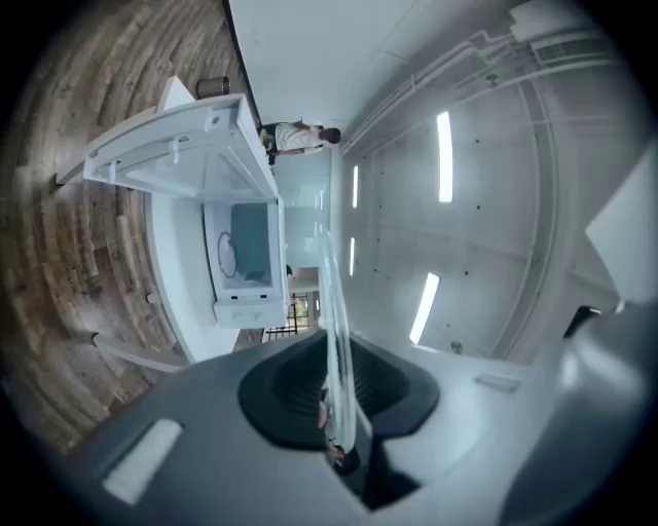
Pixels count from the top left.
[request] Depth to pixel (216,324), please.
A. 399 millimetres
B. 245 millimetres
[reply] A
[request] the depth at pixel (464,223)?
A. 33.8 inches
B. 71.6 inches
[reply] B
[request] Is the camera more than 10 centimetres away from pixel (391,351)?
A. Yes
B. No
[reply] B
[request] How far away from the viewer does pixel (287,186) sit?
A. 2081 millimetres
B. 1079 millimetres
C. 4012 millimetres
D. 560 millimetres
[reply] C
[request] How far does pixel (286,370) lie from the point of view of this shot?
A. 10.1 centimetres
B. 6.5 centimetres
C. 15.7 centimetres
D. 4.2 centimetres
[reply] B
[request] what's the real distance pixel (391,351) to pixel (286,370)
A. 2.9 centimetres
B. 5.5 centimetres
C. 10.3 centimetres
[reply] B
